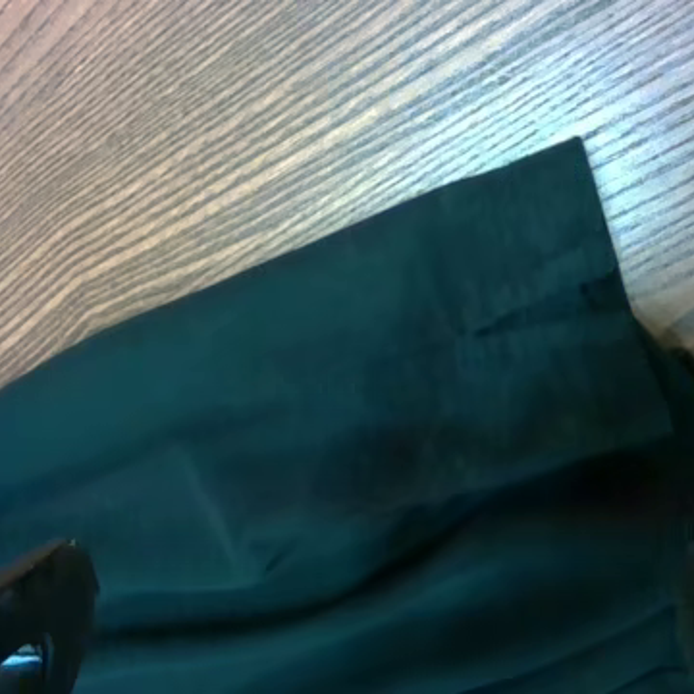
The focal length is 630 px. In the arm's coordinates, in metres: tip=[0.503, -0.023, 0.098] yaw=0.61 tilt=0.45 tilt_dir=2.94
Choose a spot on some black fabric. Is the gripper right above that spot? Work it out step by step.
Black fabric: at (382, 463)
Spot straight below the gripper: (491, 426)
Error right in the picture ≈ -0.035 m
Error up in the picture ≈ -0.016 m
Picture right, in the arm's axes = (cos(yaw), sin(yaw)) = (cos(0.61), sin(0.61)) = (0.820, 0.573)
Picture up, in the arm's axes = (-sin(yaw), cos(yaw)) = (-0.573, 0.820)
Move = error right * picture right + error up * picture up = -0.035 * (0.820, 0.573) + (-0.016) * (-0.573, 0.820) = (-0.020, -0.033) m
New position = tip + move = (0.503, -0.023) + (-0.020, -0.033) = (0.483, -0.056) m
Distance to move = sqrt((-0.020)^2 + (-0.033)^2) = 0.039 m
Lined up (within 0.02 m)? 0.039 >= 0.02, so no
